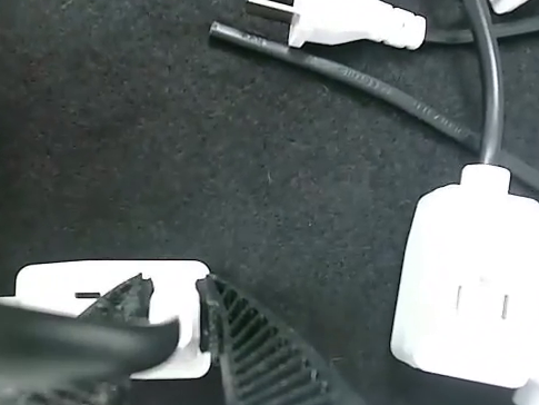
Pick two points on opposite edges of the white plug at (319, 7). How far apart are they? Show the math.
Physical size ≈ 4.2 cm
Endpoints: (251, 6), (402, 9)
Size in pixels = sqrt((402 - 251)^2 + (9 - 6)^2) = 151 px
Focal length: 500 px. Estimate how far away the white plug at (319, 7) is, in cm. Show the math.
Depth = focal length * physical size / size in pixels = 500 * 4.2 / 151 = 13.9 cm
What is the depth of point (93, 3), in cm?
14.5
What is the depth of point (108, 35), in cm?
14.5
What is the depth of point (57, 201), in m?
0.145
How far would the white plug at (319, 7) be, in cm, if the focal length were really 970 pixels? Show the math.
Depth = focal length * physical size / size in pixels = 970 * 4.2 / 151 = 27.0 cm
